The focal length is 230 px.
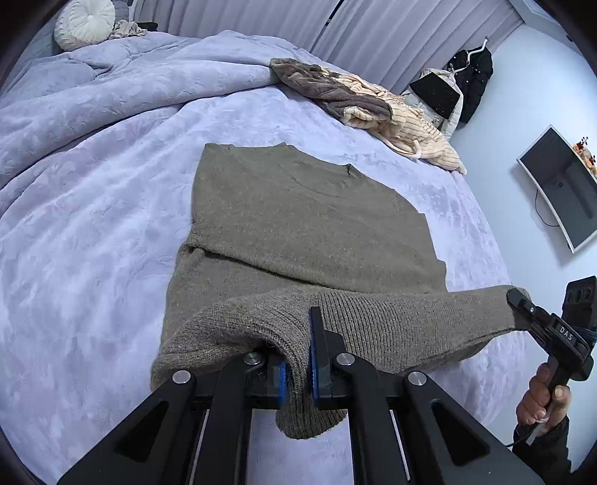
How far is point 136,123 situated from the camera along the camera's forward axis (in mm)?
292

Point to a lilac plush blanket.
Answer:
[93,243]

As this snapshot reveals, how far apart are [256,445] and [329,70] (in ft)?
3.87

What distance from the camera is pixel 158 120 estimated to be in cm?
31.6

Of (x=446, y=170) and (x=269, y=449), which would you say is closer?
(x=269, y=449)

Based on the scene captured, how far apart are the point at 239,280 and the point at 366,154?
0.42 meters

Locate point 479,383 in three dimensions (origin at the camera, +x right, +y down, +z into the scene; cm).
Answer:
(34.3, 24.6, 28.8)

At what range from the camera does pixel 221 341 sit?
0.334 feet

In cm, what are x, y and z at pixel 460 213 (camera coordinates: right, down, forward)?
(49.5, -12.8, 57.8)

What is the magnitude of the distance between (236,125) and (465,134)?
6.514 feet

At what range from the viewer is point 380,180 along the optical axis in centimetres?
46.6

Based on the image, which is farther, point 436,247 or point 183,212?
point 436,247

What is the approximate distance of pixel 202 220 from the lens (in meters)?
0.26

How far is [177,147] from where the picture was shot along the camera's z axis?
303 millimetres

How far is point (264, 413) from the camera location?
17.7 centimetres

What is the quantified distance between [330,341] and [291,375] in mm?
23

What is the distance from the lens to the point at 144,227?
224 millimetres

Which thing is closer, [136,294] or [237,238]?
[136,294]
